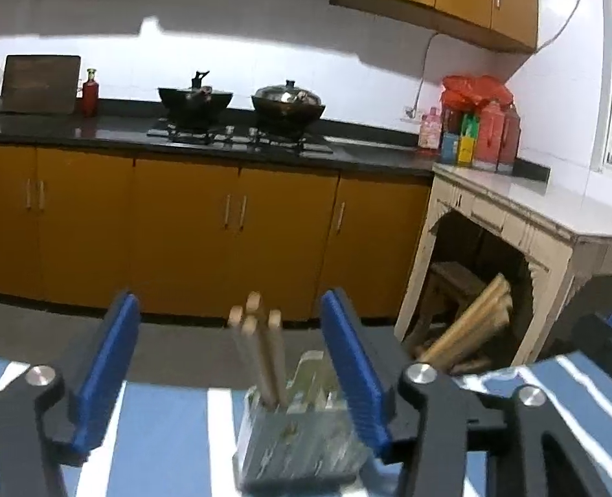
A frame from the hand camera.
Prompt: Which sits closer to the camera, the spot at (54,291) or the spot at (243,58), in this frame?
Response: The spot at (54,291)

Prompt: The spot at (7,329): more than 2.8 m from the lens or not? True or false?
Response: False

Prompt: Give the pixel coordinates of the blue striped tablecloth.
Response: (169,478)

